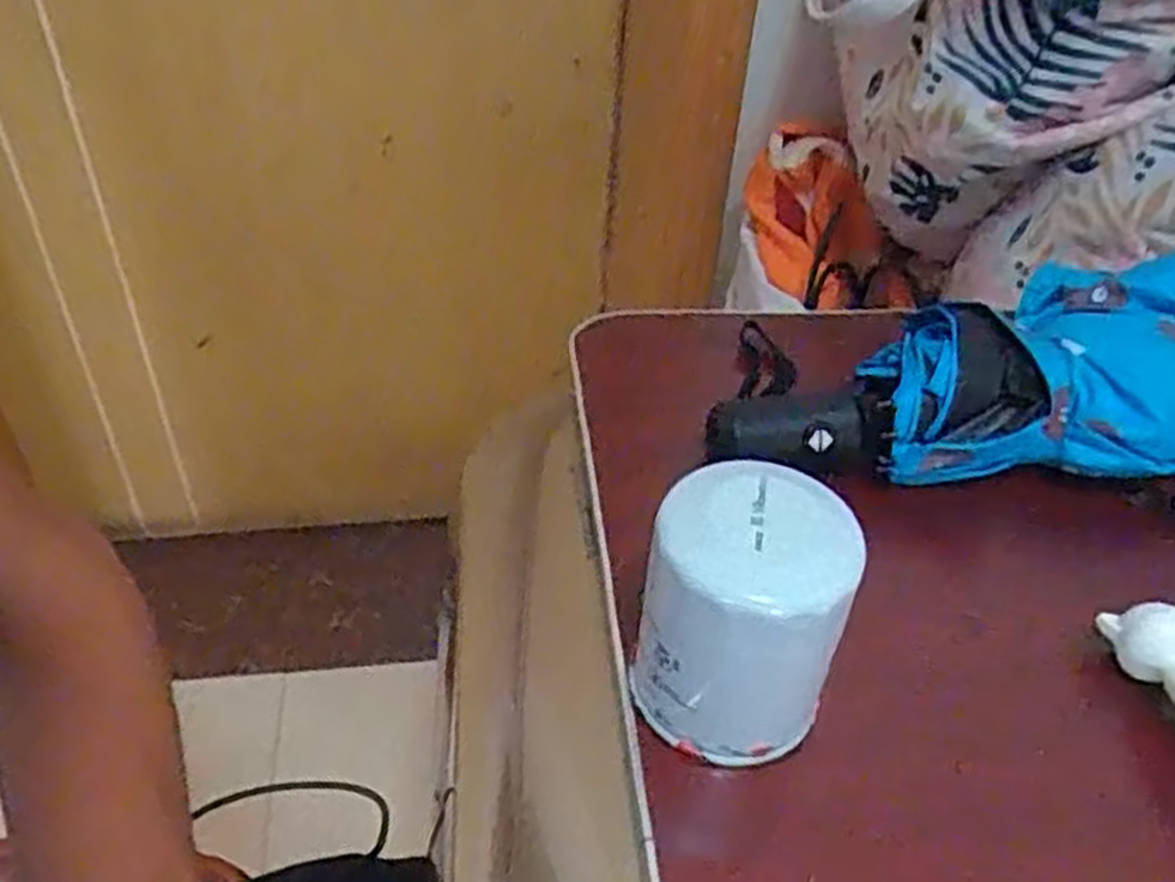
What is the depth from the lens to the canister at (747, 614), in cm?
31.4
